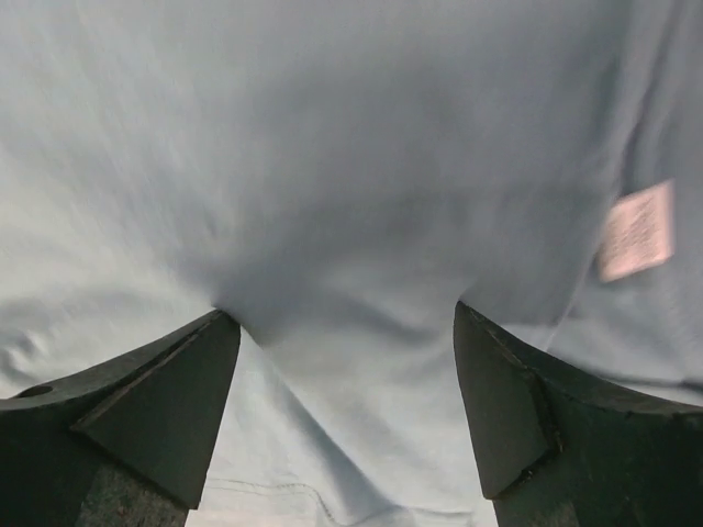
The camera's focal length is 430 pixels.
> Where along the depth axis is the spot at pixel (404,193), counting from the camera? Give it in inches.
5.3
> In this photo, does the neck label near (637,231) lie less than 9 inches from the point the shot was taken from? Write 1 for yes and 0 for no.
1
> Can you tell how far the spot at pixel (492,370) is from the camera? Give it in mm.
103
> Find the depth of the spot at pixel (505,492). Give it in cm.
9.4
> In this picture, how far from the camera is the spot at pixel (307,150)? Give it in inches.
5.1
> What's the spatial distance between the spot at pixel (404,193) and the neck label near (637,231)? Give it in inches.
3.0
